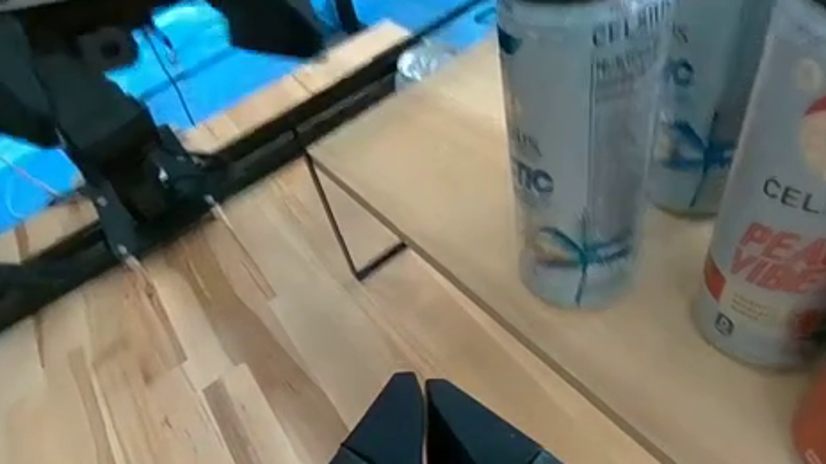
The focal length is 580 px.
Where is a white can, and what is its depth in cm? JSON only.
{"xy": [584, 25], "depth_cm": 19.0}
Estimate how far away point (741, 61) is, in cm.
23.9
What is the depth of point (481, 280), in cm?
31.2
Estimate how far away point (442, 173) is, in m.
0.373
